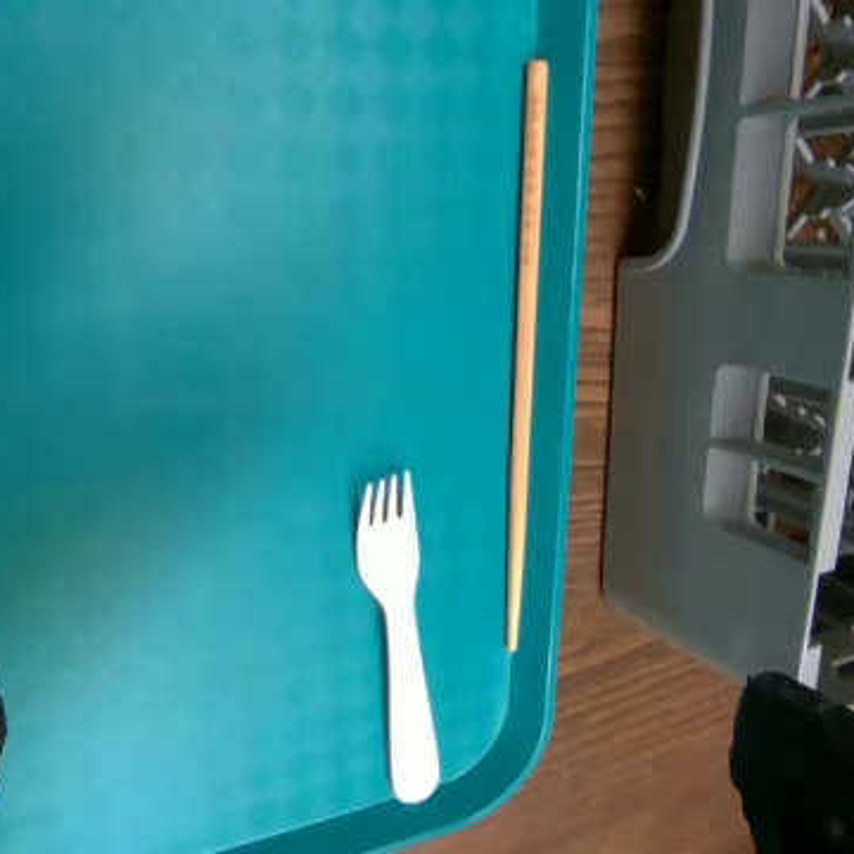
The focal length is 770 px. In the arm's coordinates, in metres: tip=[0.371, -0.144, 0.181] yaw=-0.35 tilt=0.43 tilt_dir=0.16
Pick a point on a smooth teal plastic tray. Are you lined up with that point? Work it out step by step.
Smooth teal plastic tray: pixel (65, 257)
Spot straight below the gripper: (166, 399)
Gap right in the picture ≈ -0.028 m
Gap up in the picture ≈ 0.047 m
Picture right, in the arm's axes = (cos(yaw), sin(yaw)) = (cos(-0.35), sin(-0.35)) = (0.939, -0.343)
Picture up, in the arm's axes = (-sin(yaw), cos(yaw)) = (0.343, 0.939)
Move = gap right · picture right + gap up · picture up = -0.028 · (0.939, -0.343) + 0.047 · (0.343, 0.939) = (-0.010, 0.054) m
Target = tip + move = (0.371, -0.144) + (-0.010, 0.054) = (0.361, -0.090) m
Length of the move = √((-0.010)² + 0.054²) = 0.055 m
Lined up (within 0.02 m)? 0.055 ≥ 0.02, so no
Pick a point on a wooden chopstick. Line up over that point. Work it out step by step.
Wooden chopstick: pixel (534, 162)
Spot straight below the gripper: (166, 399)
Gap right in the picture ≈ 0.136 m
Gap up in the picture ≈ 0.082 m
Picture right, in the arm's axes = (cos(yaw), sin(yaw)) = (cos(-0.35), sin(-0.35)) = (0.939, -0.343)
Picture up, in the arm's axes = (-sin(yaw), cos(yaw)) = (0.343, 0.939)
Move = gap right · picture right + gap up · picture up = 0.136 · (0.939, -0.343) + 0.082 · (0.343, 0.939) = (0.156, 0.030) m
Target = tip + move = (0.371, -0.144) + (0.156, 0.030) = (0.527, -0.114) m
Length of the move = √(0.156² + 0.030²) = 0.159 m
Already lined up (within 0.02 m)? 0.159 ≥ 0.02, so no
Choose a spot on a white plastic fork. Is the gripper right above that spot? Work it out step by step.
White plastic fork: pixel (385, 520)
Spot straight below the gripper: (166, 399)
Gap right in the picture ≈ 0.080 m
Gap up in the picture ≈ -0.053 m
Picture right, in the arm's axes = (cos(yaw), sin(yaw)) = (cos(-0.35), sin(-0.35)) = (0.939, -0.343)
Picture up, in the arm's axes = (-sin(yaw), cos(yaw)) = (0.343, 0.939)
Move = gap right · picture right + gap up · picture up = 0.080 · (0.939, -0.343) + (-0.053) · (0.343, 0.939) = (0.057, -0.077) m
Target = tip + move = (0.371, -0.144) + (0.057, -0.077) = (0.428, -0.221) m
Length of the move = √(0.057² + (-0.077)²) = 0.096 m
Lined up (within 0.02 m)? 0.096 ≥ 0.02, so no
